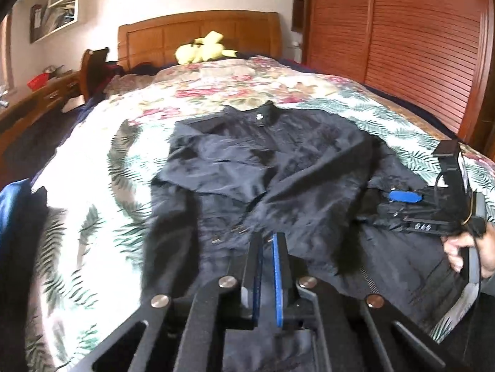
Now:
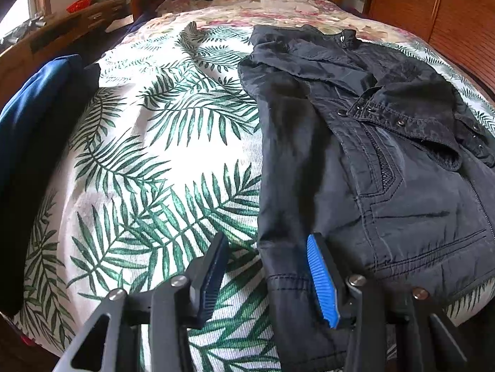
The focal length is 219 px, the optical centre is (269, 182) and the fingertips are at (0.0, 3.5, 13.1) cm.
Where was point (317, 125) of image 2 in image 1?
[184, 265]
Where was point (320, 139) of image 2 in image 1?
[184, 281]
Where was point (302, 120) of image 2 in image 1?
[172, 261]
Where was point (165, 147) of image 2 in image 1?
[95, 281]
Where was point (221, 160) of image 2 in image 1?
[126, 295]
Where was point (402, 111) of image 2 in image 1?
[282, 219]
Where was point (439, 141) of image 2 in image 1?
[304, 256]
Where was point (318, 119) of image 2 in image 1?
[188, 255]
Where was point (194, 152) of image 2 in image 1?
[110, 287]
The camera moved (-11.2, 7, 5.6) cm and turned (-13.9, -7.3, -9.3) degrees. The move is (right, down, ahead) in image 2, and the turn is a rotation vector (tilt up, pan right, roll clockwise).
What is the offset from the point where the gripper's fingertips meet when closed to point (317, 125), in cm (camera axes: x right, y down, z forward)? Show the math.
Same point in image 1: (184, 265)
Lens distortion: too large to triangulate
Depth ≈ 17.3 cm
Right of the camera ≈ 4.0 cm
Down from the camera ≈ -4.7 cm
Offset = (right, down, depth) - fingertips = (4.0, -4.7, 17.3) - (0.0, 3.5, 13.1) = (4.0, -8.2, 4.2) cm
Is that point where the fingertips would close? no
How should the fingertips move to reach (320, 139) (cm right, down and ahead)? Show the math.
Same point in image 1: (184, 281)
Lens distortion: too large to triangulate
Depth ≈ 16.3 cm
Right of the camera ≈ 4.0 cm
Down from the camera ≈ -3.3 cm
Offset = (right, down, depth) - fingertips = (4.0, -3.3, 16.3) - (0.0, 3.5, 13.1) = (4.0, -6.8, 3.2) cm
Is that point where the fingertips would close? no
